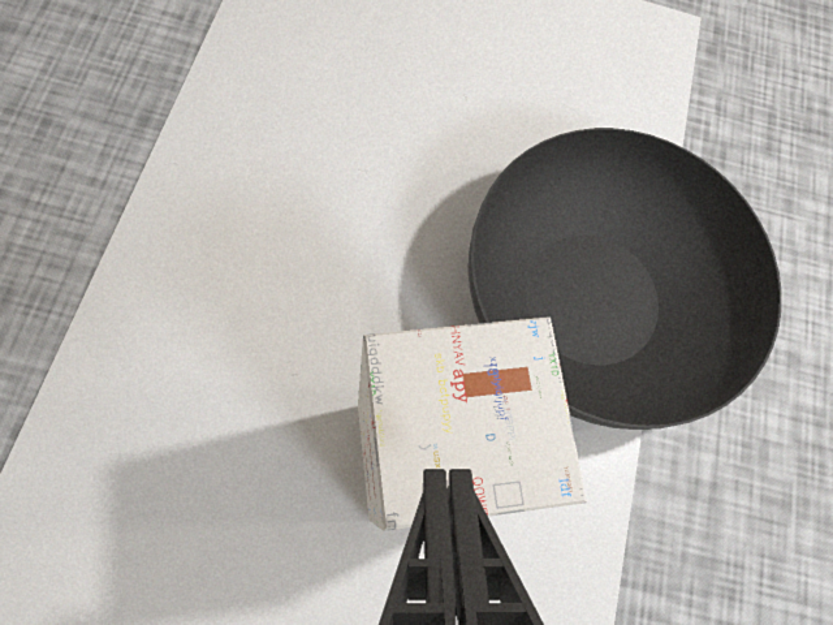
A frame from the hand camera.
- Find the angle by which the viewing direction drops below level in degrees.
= 72
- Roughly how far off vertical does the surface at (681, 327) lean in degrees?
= 63
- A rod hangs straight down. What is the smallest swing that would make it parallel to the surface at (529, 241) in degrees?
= 64
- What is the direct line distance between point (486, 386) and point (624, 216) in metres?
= 0.20
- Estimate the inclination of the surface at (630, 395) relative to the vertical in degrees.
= 56
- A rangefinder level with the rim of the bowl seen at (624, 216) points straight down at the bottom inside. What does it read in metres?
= 0.05
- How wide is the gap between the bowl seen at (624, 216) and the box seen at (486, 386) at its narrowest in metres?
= 0.01
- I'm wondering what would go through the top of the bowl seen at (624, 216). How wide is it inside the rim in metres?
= 0.15
